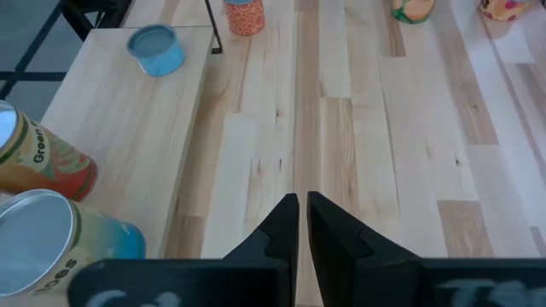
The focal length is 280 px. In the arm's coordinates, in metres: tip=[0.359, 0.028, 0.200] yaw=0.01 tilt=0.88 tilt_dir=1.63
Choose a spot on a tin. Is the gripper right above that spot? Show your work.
Tin: at (60, 235)
Spot straight below the gripper: (298, 275)
Gap right in the picture ≈ -0.160 m
Gap up in the picture ≈ 0.008 m
Picture right, in the arm's axes = (cos(yaw), sin(yaw)) = (cos(0.01), sin(0.01)) = (1.000, 0.010)
Picture up, in the arm's axes = (-sin(yaw), cos(yaw)) = (-0.010, 1.000)
Move = gap right * picture right + gap up * picture up = -0.160 * (1.000, 0.010) + 0.008 * (-0.010, 1.000) = (-0.160, 0.006) m
Goal = tip + move = (0.359, 0.028) + (-0.160, 0.006) = (0.199, 0.034) m
Distance to move = sqrt((-0.160)^2 + 0.006^2) = 0.160 m
Lined up (within 0.02 m)? 0.160 >= 0.02, so no
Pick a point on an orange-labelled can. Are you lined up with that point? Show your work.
Orange-labelled can: at (43, 165)
Spot straight below the gripper: (298, 275)
Gap right in the picture ≈ -0.222 m
Gap up in the picture ≈ 0.076 m
Picture right, in the arm's axes = (cos(yaw), sin(yaw)) = (cos(0.01), sin(0.01)) = (1.000, 0.010)
Picture up, in the arm's axes = (-sin(yaw), cos(yaw)) = (-0.010, 1.000)
Move = gap right * picture right + gap up * picture up = -0.222 * (1.000, 0.010) + 0.076 * (-0.010, 1.000) = (-0.223, 0.074) m
Goal = tip + move = (0.359, 0.028) + (-0.223, 0.074) = (0.136, 0.102) m
Distance to move = sqrt((-0.223)^2 + 0.074^2) = 0.235 m
Lined up (within 0.02 m)? 0.235 >= 0.02, so no
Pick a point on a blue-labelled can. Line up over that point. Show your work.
Blue-labelled can: at (154, 47)
Spot straight below the gripper: (298, 275)
Gap right in the picture ≈ -0.178 m
Gap up in the picture ≈ 0.266 m
Picture right, in the arm's axes = (cos(yaw), sin(yaw)) = (cos(0.01), sin(0.01)) = (1.000, 0.010)
Picture up, in the arm's axes = (-sin(yaw), cos(yaw)) = (-0.010, 1.000)
Move = gap right * picture right + gap up * picture up = -0.178 * (1.000, 0.010) + 0.266 * (-0.010, 1.000) = (-0.181, 0.264) m
Goal = tip + move = (0.359, 0.028) + (-0.181, 0.264) = (0.178, 0.292) m
Distance to move = sqrt((-0.181)^2 + 0.264^2) = 0.320 m
Lined up already (within 0.02 m)? 0.320 >= 0.02, so no
